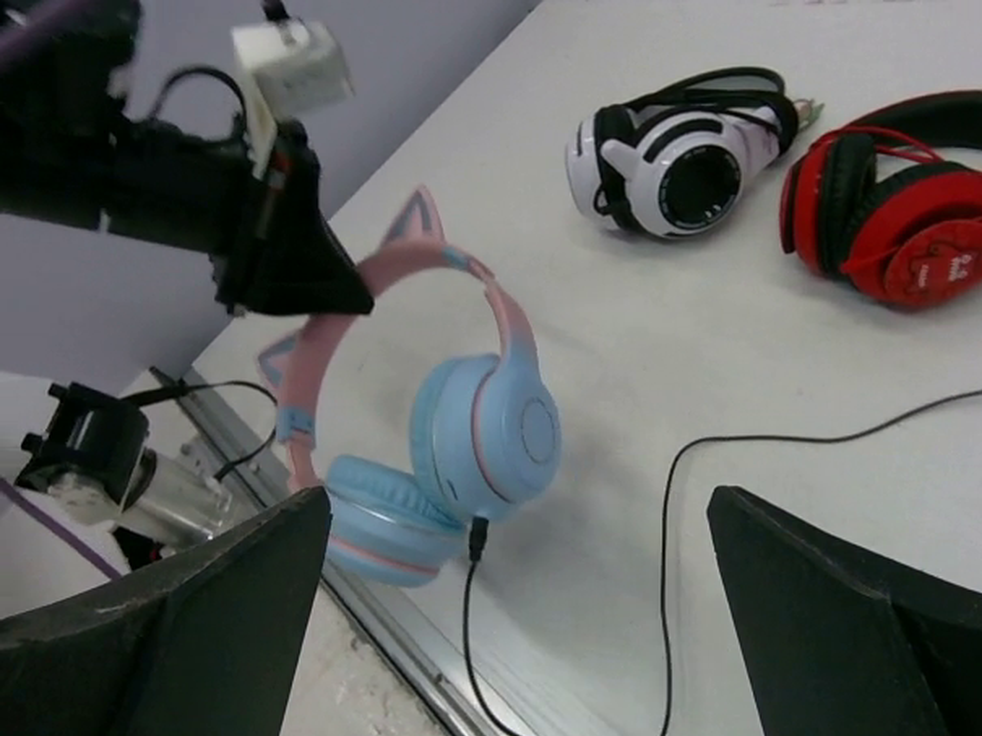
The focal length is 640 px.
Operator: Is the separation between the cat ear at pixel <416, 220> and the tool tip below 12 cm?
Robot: No
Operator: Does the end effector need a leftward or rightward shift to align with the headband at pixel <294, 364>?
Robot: Left
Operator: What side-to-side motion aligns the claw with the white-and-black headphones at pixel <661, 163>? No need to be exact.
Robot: Right: 10 cm
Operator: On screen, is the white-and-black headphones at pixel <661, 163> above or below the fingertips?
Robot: Above
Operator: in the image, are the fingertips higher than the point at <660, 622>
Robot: Yes
